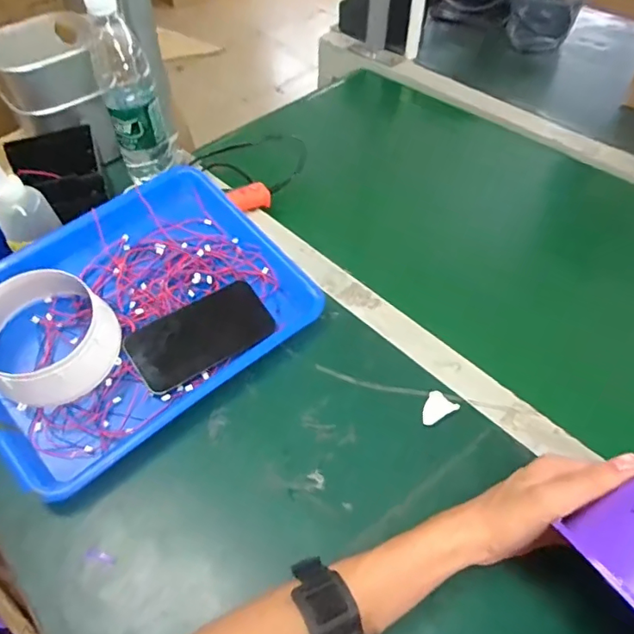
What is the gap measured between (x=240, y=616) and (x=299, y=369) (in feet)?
0.818

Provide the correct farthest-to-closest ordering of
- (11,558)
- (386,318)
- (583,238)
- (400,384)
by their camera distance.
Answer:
(583,238), (386,318), (400,384), (11,558)

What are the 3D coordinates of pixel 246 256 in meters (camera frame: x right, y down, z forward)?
(-0.079, -0.066, 0.570)

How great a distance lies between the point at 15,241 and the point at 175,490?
0.336 metres

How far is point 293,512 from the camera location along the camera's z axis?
16.48 inches

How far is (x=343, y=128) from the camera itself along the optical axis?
94.7 cm

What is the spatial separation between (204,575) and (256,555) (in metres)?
0.043

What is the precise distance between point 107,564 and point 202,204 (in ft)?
1.284

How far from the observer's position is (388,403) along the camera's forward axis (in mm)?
486

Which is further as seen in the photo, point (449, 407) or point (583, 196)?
point (583, 196)

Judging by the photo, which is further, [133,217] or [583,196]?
[583,196]

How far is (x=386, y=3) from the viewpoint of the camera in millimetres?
888

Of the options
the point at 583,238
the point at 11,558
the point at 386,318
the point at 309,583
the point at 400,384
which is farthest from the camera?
the point at 583,238

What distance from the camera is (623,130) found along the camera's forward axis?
0.833m

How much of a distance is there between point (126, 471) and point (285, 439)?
145mm

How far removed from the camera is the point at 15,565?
38.8 cm

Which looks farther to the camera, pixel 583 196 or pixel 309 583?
pixel 583 196

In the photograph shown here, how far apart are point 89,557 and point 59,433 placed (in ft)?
0.391

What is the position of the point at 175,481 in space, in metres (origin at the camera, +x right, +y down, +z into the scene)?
(-0.124, 0.145, 0.430)

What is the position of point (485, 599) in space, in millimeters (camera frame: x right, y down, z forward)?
(126, 212, 374)

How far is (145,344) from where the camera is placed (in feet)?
1.631

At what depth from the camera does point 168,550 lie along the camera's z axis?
39.5cm

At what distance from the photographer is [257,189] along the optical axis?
2.195 ft
